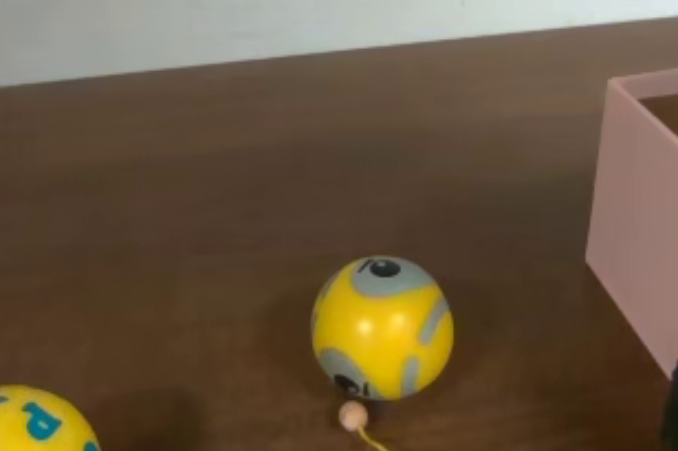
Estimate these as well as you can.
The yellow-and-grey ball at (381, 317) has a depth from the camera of 26.8 centimetres.
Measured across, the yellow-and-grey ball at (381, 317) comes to 5.4 centimetres.
